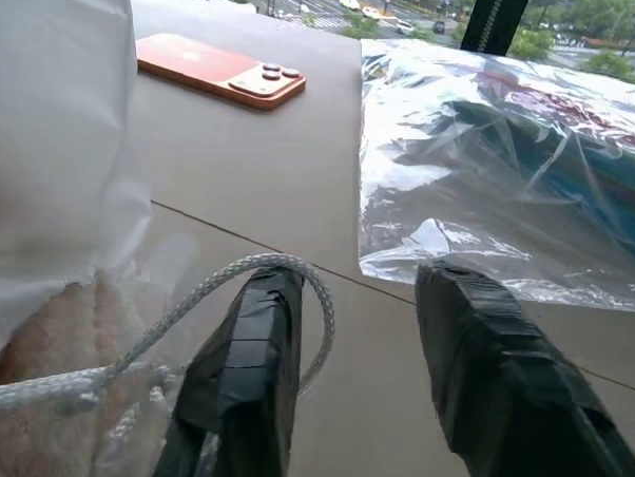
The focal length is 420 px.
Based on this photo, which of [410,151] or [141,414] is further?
[410,151]

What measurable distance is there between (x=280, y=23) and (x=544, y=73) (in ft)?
1.02

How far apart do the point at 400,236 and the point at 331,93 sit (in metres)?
0.19

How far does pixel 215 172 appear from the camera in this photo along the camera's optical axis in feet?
0.80

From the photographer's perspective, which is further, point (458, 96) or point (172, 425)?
point (458, 96)

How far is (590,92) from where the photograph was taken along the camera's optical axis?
355mm

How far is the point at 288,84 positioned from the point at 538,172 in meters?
0.20

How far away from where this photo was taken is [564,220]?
0.23 meters

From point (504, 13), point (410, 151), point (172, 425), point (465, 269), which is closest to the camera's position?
point (172, 425)

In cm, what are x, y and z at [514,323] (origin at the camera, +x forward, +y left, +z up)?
(6.7, -3.1, -1.3)

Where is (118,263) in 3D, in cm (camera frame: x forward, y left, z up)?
(15.4, 7.3, -0.9)

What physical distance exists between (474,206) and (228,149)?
0.497 ft

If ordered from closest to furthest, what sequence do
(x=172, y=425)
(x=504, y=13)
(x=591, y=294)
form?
1. (x=172, y=425)
2. (x=591, y=294)
3. (x=504, y=13)

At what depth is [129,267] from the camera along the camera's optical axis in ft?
0.52

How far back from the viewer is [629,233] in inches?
8.94

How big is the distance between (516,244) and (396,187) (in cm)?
7.0

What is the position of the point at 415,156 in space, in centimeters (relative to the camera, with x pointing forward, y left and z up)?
(26.4, -6.0, 5.1)

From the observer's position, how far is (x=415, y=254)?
204 millimetres

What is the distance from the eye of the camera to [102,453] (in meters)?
0.09

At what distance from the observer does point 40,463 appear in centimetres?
9.0

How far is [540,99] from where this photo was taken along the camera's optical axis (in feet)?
1.04

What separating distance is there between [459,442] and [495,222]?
174mm

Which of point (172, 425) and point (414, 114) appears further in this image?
point (414, 114)
